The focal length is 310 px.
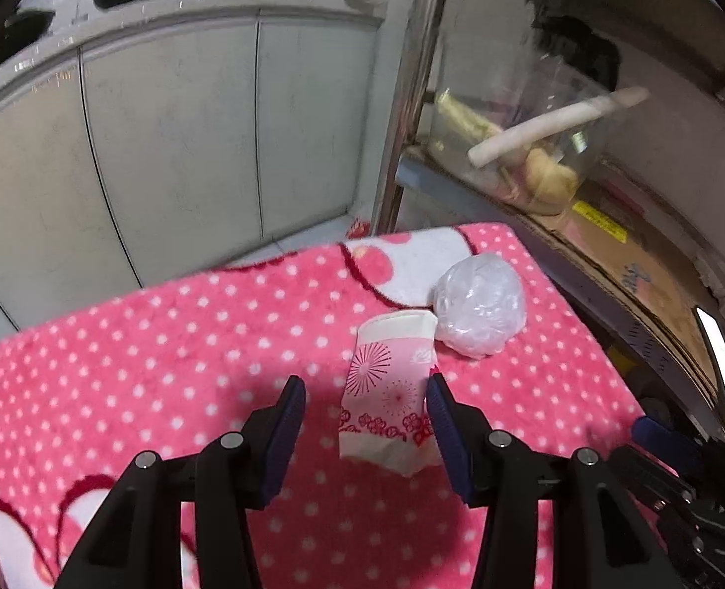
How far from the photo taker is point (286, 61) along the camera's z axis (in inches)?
22.19

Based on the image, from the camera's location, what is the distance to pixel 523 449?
0.223 ft

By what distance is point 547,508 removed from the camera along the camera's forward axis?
0.393ft

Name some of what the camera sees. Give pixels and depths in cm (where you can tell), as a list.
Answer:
- crushed pink-and-white paper cup [387, 394]: 13.1 cm
- pink dotted blanket [172, 346]: 15.7 cm
- crumpled clear plastic bag [479, 310]

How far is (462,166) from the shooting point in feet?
1.020

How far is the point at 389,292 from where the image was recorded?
0.210 meters

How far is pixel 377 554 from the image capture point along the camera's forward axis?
0.104 metres

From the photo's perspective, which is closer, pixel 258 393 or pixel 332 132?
pixel 258 393

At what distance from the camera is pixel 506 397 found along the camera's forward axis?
170 mm

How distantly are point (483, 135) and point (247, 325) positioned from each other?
12.64 inches

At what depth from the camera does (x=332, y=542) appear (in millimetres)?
106

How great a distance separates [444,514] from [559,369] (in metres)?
0.136

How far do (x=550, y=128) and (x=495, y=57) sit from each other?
0.105 meters

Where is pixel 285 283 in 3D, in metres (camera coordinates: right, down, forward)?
(-0.050, -0.008, 0.197)

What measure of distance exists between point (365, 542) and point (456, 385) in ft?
0.342

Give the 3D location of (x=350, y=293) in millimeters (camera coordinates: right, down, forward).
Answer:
(-8, -1, 204)

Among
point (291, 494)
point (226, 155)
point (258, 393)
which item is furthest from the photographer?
point (226, 155)

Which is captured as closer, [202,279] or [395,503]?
[395,503]
